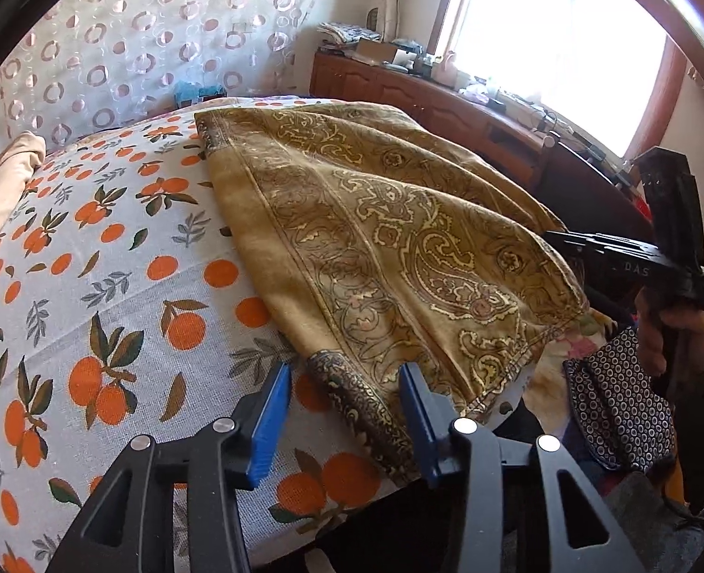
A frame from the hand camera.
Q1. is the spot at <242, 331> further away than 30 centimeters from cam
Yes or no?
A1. No

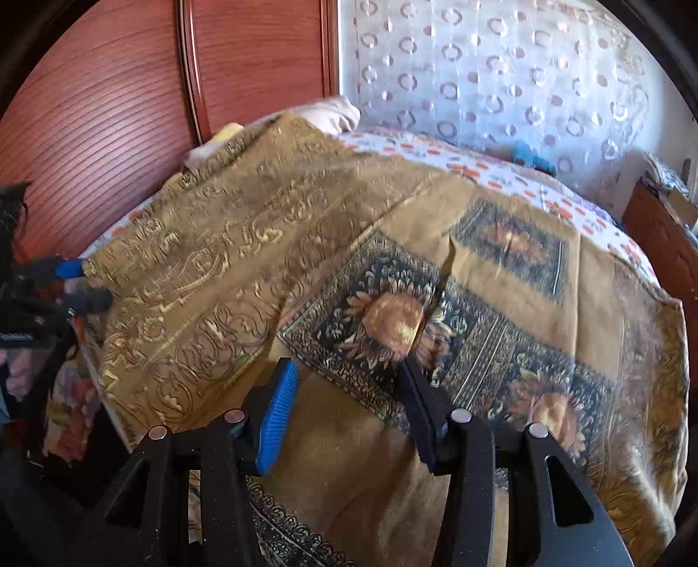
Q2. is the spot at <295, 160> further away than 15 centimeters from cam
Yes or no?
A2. Yes

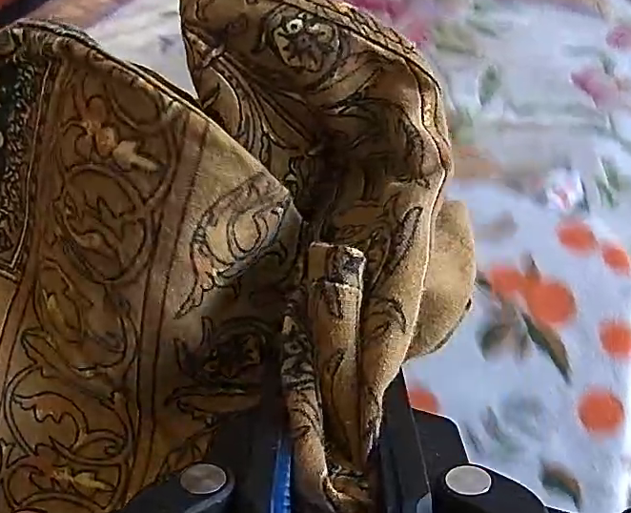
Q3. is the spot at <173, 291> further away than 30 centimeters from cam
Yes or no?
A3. No

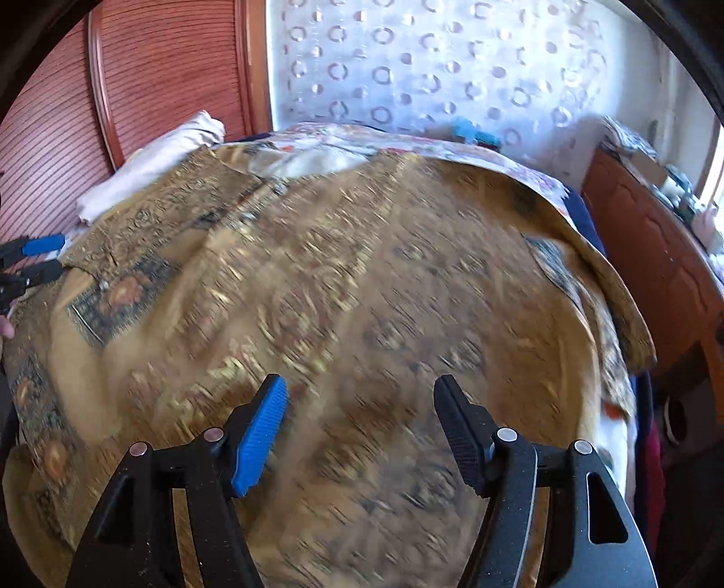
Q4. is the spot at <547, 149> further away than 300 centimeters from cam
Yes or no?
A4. No

